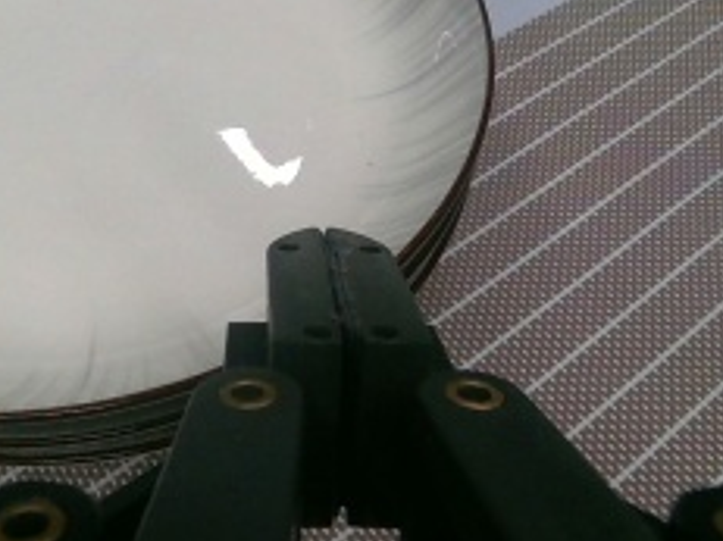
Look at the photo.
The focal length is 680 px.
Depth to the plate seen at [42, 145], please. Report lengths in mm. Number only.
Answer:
174
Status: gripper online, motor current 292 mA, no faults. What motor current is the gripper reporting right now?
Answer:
292 mA
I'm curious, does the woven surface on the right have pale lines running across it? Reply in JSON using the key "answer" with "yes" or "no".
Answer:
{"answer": "yes"}
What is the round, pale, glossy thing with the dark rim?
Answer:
It is a plate on top of a stack.
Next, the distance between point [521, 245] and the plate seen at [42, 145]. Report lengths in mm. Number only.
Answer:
129
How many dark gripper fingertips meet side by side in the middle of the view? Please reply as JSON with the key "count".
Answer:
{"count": 2}
